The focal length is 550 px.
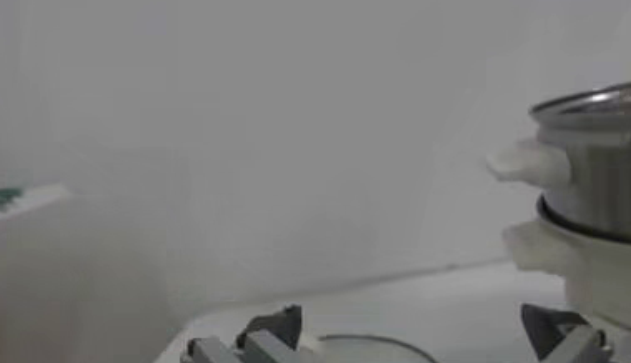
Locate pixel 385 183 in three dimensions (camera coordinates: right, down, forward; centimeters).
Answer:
(9.4, 0.3, 72.0)

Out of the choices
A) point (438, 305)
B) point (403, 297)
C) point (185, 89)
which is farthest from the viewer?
point (185, 89)

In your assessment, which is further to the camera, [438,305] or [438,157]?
[438,157]

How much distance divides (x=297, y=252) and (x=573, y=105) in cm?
43.1

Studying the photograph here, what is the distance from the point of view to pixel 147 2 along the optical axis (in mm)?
713

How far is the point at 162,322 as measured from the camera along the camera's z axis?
801 millimetres

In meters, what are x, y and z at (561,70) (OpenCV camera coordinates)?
(0.312, -0.140, 0.659)

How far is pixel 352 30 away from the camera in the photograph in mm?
687

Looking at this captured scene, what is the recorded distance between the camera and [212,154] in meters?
0.743

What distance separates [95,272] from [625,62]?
29.89 inches

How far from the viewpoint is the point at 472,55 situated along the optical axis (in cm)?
67.2

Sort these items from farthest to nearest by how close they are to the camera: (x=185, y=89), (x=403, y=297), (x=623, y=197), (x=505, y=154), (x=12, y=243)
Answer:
(x=12, y=243) → (x=185, y=89) → (x=403, y=297) → (x=505, y=154) → (x=623, y=197)

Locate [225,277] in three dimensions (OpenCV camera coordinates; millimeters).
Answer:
(-121, 132, 776)

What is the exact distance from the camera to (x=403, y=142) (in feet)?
2.317

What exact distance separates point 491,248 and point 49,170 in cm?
60.2

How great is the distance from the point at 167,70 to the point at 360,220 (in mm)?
315

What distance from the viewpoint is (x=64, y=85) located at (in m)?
0.748

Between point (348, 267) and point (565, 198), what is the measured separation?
0.448m

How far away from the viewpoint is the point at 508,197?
0.701m

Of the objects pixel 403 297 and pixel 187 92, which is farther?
pixel 187 92

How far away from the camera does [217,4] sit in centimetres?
70.2

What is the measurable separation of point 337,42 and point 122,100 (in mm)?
289

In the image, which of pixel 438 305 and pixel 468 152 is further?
pixel 468 152
